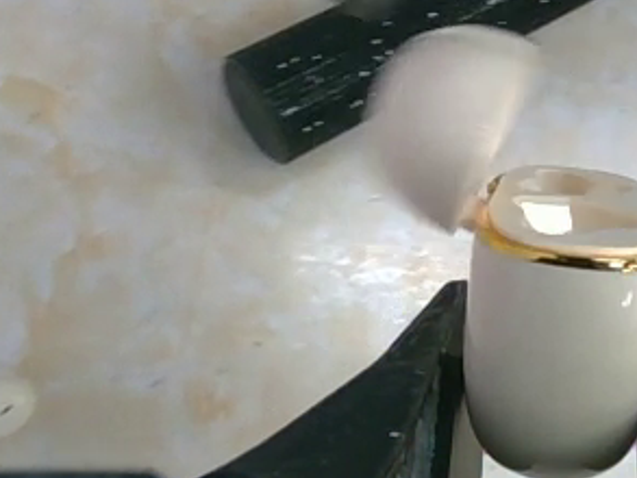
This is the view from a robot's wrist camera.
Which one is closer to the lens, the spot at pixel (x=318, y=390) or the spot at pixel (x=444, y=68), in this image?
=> The spot at pixel (x=444, y=68).
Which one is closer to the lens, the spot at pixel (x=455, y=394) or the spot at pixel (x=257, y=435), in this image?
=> The spot at pixel (x=455, y=394).
